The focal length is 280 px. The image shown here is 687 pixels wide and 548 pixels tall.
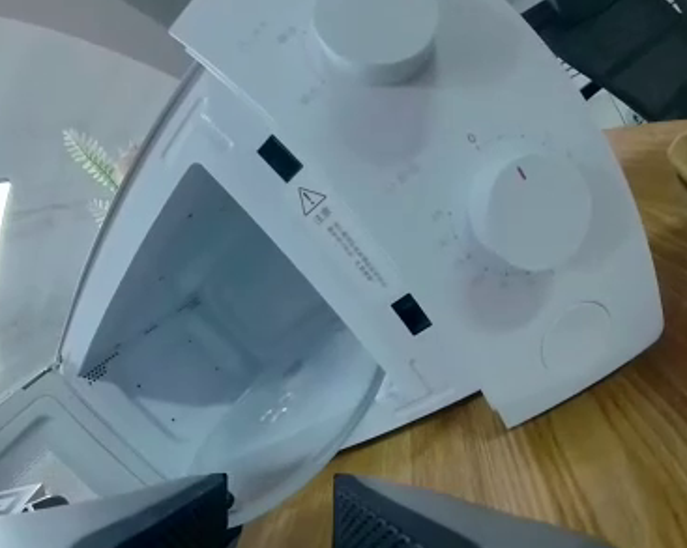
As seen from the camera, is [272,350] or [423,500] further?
[272,350]

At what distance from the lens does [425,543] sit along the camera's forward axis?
0.151 ft

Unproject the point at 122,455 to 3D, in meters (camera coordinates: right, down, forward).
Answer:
(-0.232, 0.186, 0.200)

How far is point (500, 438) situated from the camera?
0.433 feet

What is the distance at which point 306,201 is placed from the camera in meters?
0.14

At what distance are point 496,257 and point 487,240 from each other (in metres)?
0.01

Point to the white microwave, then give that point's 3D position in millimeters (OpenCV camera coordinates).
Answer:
(435, 146), at (31, -43, 96)

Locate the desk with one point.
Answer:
(659, 500)

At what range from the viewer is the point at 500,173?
8.4 centimetres

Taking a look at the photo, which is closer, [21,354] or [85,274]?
[85,274]

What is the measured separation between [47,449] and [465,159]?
0.38 metres

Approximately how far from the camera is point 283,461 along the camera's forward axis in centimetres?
18.5

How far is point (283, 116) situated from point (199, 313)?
41.5 cm

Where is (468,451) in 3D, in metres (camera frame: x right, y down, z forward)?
(0.075, 0.094, 0.137)

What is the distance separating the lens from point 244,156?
0.14 meters

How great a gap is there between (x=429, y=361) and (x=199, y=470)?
0.26 m

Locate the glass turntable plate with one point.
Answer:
[266, 416]

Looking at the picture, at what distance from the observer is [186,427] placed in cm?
29.0

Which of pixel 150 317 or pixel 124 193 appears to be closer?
pixel 124 193

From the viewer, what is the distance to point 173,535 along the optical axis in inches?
1.71
